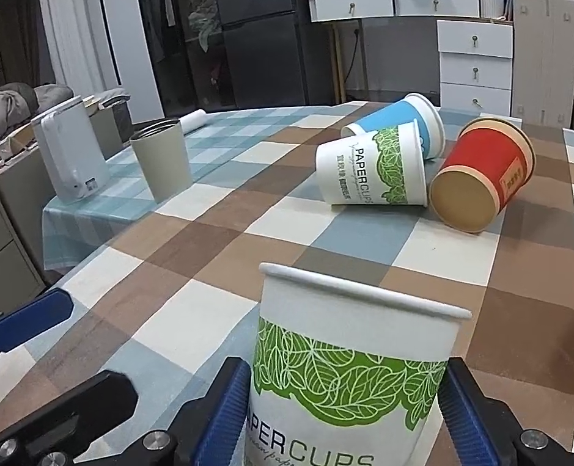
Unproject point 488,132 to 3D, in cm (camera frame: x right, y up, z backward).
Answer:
(15.5, 8.4, -26.0)

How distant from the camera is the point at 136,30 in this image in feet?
8.475

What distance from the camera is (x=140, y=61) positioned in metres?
2.745

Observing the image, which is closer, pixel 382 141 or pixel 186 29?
pixel 382 141

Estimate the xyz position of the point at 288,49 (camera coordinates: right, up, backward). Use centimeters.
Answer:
(-2.4, 102.5, -191.6)

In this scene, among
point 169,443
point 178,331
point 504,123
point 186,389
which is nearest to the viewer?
point 169,443

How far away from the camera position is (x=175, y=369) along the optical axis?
20.5 cm

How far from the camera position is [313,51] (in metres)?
1.976

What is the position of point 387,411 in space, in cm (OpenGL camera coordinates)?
(2.4, -4.4, -8.2)

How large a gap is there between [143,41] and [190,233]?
2.973 m

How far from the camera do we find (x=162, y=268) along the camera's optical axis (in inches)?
11.80

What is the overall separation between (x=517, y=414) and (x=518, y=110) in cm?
176.1

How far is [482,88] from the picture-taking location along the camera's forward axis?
4.933 ft

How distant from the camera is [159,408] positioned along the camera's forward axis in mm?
182

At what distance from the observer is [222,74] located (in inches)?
94.51

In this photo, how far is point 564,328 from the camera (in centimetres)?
16.5

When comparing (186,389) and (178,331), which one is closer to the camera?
(186,389)

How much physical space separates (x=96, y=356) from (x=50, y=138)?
0.677 m

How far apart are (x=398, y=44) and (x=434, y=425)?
7.545ft

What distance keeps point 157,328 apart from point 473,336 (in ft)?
0.651

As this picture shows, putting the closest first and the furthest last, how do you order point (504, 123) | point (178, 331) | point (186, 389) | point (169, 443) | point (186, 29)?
point (169, 443), point (186, 389), point (178, 331), point (504, 123), point (186, 29)

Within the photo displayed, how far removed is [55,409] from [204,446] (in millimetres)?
56
